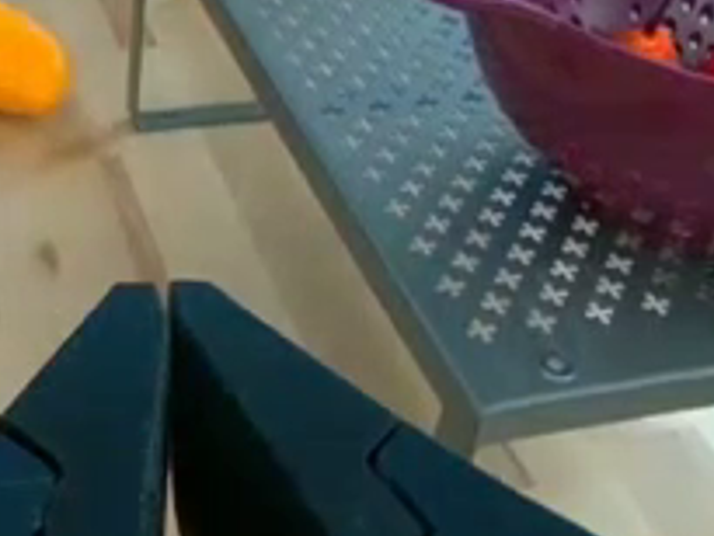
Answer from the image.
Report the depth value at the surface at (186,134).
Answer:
Looks like 0.567m.
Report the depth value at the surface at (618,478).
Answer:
Looks like 0.450m.
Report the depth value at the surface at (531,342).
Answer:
Looks like 0.291m.
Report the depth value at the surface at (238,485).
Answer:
Looks like 0.081m.
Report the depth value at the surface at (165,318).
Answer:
Looks like 0.095m.
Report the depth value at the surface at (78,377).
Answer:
Looks like 0.081m.
